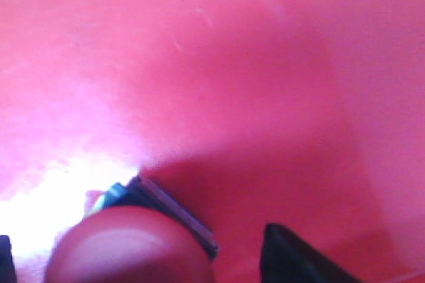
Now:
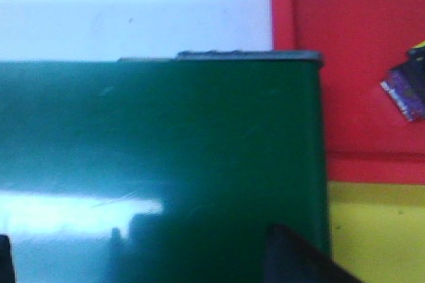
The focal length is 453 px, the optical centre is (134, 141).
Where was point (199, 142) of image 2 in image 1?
out of view
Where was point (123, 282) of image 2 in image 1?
out of view
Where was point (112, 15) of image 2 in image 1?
out of view
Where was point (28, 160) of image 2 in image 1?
out of view
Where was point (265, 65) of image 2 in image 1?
out of view
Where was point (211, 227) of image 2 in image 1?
out of view
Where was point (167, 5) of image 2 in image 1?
out of view
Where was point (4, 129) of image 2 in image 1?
out of view
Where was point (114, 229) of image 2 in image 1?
out of view
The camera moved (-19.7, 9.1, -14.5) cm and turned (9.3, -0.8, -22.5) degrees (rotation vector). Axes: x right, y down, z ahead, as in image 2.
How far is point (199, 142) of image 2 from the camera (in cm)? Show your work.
Same point in image 1: out of view, so can't triangulate
Estimated depth ≈ 24.2 cm
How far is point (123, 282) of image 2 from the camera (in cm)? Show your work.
Same point in image 1: out of view, so can't triangulate
Estimated depth ≈ 23.1 cm
